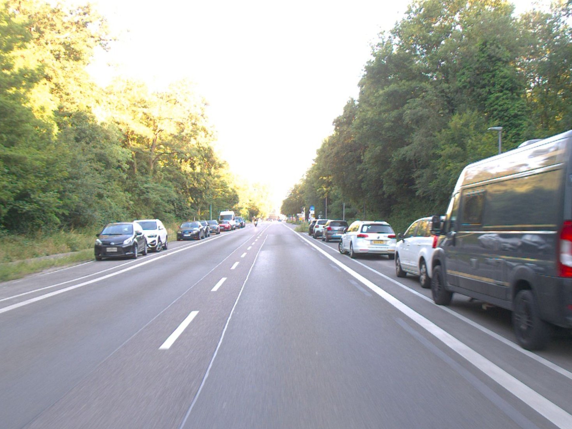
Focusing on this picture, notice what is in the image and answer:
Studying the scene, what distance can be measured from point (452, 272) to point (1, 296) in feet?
32.4

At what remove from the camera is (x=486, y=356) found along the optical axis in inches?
285

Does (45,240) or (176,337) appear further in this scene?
(45,240)

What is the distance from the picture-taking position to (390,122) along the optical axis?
42200mm

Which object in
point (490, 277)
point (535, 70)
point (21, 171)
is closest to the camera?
point (490, 277)

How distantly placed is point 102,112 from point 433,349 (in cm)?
5260

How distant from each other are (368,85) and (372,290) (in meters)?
34.6

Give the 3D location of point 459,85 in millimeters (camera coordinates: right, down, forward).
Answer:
(10135, -7200, 36826)

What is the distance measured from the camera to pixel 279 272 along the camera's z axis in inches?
718

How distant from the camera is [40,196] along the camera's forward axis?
3197cm

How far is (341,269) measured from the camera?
1953 centimetres

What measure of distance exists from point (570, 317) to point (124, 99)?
63157mm

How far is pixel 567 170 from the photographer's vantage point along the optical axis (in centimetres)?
704

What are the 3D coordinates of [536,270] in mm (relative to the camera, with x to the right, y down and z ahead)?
(2988, 636, 7499)

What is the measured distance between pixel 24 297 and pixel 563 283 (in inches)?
432

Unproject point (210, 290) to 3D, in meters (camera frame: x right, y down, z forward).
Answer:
(-1.63, 1.57, 13.61)

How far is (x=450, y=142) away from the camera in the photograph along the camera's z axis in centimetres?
3398

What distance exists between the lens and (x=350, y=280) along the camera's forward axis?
16014mm

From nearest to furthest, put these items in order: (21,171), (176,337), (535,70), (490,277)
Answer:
(176,337) < (490,277) < (535,70) < (21,171)

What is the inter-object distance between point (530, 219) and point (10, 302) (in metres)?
10.0

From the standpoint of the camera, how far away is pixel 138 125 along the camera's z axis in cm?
6404

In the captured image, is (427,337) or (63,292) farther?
(63,292)

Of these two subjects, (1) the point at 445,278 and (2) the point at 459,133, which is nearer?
(1) the point at 445,278
